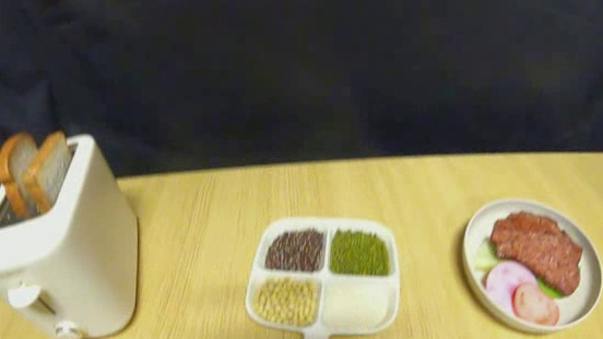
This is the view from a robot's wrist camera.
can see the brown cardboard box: no
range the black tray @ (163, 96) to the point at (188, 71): black tray not visible
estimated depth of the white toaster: 22.0 cm
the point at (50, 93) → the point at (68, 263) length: 56.7 cm
